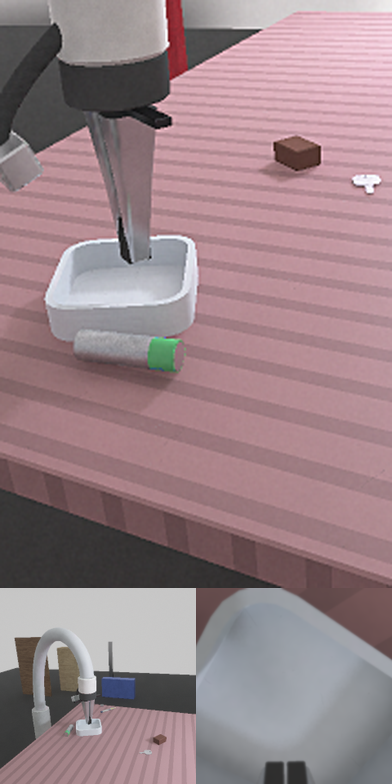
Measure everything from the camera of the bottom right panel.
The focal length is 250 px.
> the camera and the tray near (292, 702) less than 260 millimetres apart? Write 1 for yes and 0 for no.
1
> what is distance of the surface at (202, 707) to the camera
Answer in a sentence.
The z-distance from the camera to the surface at (202, 707) is 124 millimetres.
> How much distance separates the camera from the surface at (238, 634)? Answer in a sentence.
The surface at (238, 634) is at a depth of 112 millimetres.
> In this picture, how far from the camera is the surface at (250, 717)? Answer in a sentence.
The camera is separated from the surface at (250, 717) by 127 millimetres.
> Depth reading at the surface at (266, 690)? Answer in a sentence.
The estimated depth of the surface at (266, 690) from the camera is 122 millimetres.
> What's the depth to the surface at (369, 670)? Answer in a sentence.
In camera coordinates, the surface at (369, 670) has a depth of 121 millimetres.
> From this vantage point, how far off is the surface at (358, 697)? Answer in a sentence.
Measured from the camera, the surface at (358, 697) is 126 millimetres away.
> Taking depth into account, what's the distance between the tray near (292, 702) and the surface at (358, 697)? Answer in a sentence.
The straight-line distance between the tray near (292, 702) and the surface at (358, 697) is 33 millimetres.
